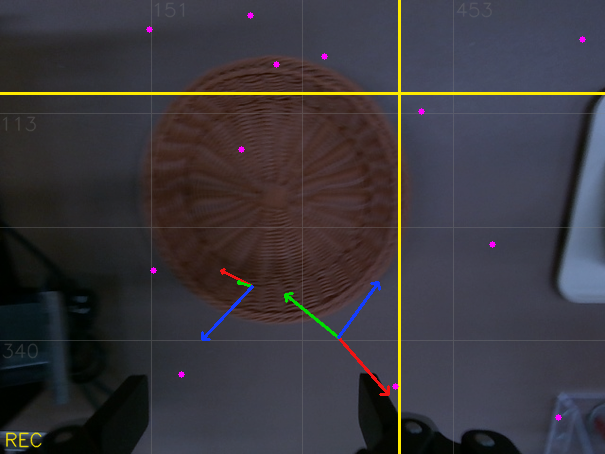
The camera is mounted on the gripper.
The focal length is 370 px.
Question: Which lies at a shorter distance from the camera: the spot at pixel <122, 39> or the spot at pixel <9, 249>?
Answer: The spot at pixel <122, 39>.

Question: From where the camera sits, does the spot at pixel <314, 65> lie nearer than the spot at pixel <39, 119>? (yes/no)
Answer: Yes.

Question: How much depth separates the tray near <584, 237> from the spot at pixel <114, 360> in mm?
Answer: 71 millimeters.

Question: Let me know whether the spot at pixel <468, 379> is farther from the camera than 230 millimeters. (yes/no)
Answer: Yes.

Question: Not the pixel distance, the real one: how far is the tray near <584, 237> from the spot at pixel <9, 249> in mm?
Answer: 742 millimeters.

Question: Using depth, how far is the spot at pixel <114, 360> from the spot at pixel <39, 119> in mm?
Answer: 336 millimeters.

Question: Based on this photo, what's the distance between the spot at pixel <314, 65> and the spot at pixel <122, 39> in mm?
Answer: 227 millimeters.

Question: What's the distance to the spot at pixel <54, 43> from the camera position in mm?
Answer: 416 millimeters.

